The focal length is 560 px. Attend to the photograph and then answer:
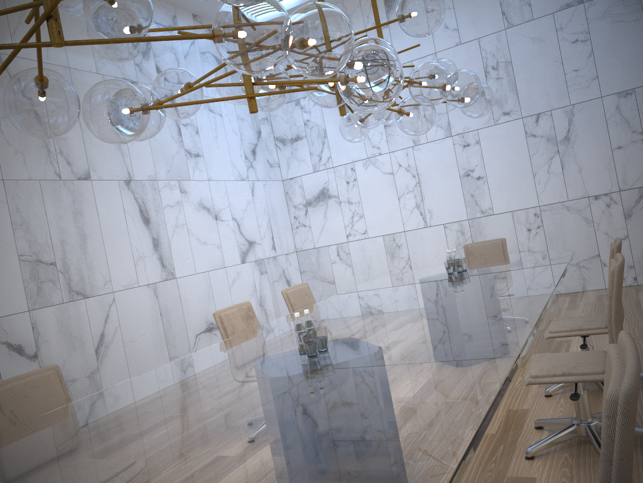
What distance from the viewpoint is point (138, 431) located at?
201 cm

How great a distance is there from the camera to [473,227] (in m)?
8.19

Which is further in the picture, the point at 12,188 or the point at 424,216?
the point at 424,216

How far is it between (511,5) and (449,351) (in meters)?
6.86

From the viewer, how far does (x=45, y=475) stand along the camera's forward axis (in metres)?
1.72

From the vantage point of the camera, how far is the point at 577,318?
4.07m

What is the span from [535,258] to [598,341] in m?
0.93

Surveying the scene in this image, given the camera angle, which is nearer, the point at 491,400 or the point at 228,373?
the point at 491,400

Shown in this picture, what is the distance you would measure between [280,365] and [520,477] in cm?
137

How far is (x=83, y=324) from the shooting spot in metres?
5.70

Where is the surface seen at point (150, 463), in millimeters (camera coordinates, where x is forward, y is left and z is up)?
(1648, 506, -655)

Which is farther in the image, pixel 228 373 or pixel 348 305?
pixel 348 305

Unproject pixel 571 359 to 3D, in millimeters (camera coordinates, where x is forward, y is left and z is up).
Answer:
(3114, -1399, -658)

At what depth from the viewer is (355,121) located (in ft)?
13.6

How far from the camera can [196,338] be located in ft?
23.4

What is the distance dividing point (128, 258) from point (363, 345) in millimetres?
4371

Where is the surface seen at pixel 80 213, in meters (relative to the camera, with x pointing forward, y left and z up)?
(5.90, 2.56, 0.30)

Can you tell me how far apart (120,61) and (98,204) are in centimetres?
365

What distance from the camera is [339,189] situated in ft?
30.0

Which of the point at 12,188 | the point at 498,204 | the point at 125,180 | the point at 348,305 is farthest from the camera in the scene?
the point at 498,204

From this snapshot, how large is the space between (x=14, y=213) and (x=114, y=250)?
1.18m

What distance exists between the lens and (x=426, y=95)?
11.7ft

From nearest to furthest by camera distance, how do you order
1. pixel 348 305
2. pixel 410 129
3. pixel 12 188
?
1. pixel 410 129
2. pixel 348 305
3. pixel 12 188
